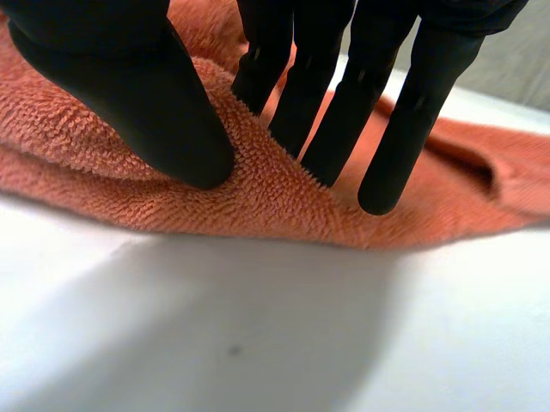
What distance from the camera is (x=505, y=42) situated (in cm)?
55.9

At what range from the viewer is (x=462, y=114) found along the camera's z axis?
0.51 metres

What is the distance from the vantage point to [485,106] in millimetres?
553

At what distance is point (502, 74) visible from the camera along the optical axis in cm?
57.6

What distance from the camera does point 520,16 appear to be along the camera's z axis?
1.761 feet
